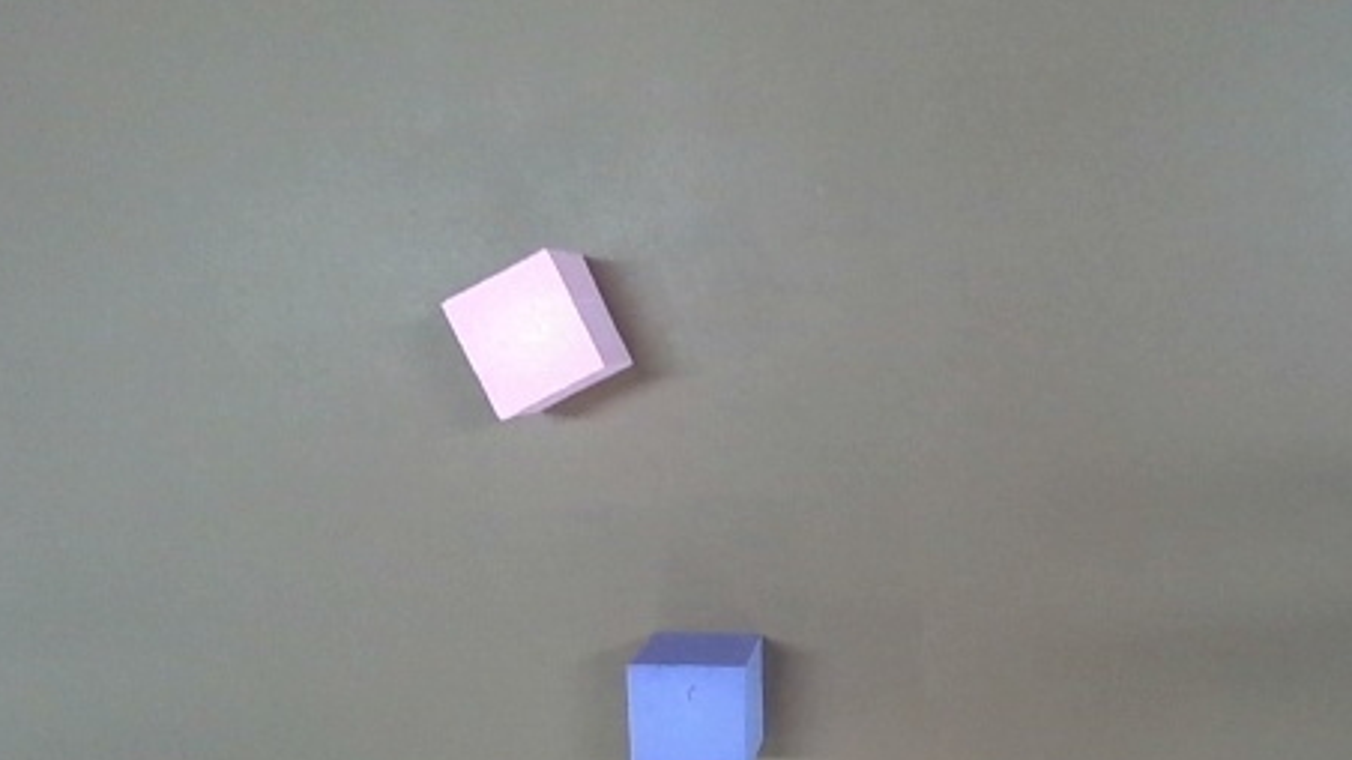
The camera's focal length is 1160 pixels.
Which way does the loose pink cube located at (533, 330) have to go in the picture to reach the purple cube located at (695, 704)? Up or down? -> Down
Would you say the loose pink cube located at (533, 330) is wider than 100 mm? Answer yes or no. -> No
